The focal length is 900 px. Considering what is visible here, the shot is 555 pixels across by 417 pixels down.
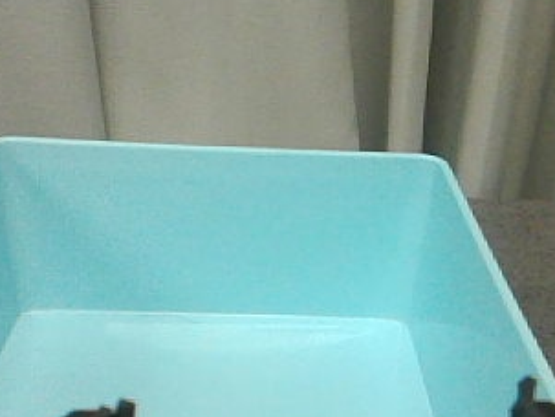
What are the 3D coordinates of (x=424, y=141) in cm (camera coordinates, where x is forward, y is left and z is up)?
(70.3, -11.5, 5.2)

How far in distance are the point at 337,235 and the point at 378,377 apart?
3.20 inches

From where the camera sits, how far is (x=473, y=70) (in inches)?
26.45

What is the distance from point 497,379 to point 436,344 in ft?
0.327

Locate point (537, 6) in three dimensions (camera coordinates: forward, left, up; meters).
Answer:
(0.660, -0.190, 0.148)

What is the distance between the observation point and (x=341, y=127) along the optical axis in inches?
26.25

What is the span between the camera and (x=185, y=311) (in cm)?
50.9

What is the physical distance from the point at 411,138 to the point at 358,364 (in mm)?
256

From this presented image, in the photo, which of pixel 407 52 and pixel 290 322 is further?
pixel 407 52

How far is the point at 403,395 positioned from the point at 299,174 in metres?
0.127

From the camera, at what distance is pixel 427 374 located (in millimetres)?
448

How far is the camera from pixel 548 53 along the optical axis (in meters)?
0.684

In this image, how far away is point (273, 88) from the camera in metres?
0.652

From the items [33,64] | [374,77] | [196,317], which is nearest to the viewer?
[196,317]

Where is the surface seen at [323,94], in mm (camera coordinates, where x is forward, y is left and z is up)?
(652, -33, 82)

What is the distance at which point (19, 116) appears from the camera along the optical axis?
644 millimetres

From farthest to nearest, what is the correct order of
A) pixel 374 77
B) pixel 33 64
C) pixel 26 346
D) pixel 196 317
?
pixel 374 77, pixel 33 64, pixel 196 317, pixel 26 346

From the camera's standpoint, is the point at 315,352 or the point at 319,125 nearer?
the point at 315,352

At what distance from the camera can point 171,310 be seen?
1.669 feet

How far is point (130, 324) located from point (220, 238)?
0.070m

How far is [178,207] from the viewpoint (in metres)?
0.482

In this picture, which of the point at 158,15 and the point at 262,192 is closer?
the point at 262,192

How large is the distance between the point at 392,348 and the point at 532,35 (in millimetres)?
302
